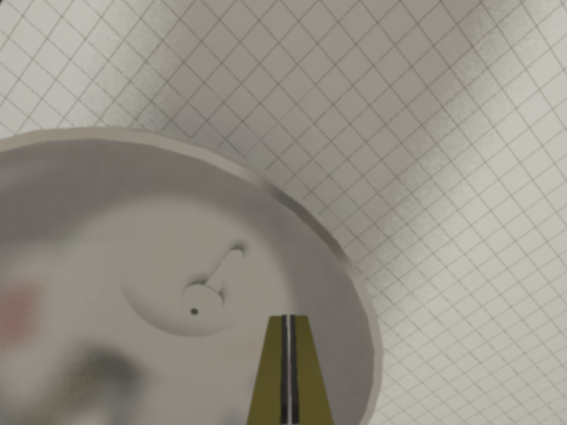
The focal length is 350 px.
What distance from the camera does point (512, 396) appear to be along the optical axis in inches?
7.85

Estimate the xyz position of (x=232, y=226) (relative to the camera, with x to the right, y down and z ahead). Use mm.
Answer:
(-23, 6, 159)

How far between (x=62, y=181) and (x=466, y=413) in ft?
0.807

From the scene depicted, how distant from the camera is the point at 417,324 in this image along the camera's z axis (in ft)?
0.600

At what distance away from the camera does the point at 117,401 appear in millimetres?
177

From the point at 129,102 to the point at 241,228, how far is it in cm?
7.1

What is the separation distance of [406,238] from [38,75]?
6.87 inches

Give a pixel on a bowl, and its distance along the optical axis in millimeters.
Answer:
(101, 283), 173 millimeters

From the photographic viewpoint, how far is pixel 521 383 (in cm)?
19.6

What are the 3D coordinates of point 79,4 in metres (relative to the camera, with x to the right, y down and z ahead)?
(-0.078, -0.079, 0.133)

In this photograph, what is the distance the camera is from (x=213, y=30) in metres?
0.135

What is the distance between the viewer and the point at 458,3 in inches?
5.06

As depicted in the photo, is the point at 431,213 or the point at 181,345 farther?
the point at 181,345

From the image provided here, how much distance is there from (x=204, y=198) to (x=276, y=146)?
39mm

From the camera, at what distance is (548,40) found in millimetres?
132

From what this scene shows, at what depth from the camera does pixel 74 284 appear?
6.62 inches

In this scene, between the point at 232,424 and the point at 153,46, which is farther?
the point at 232,424
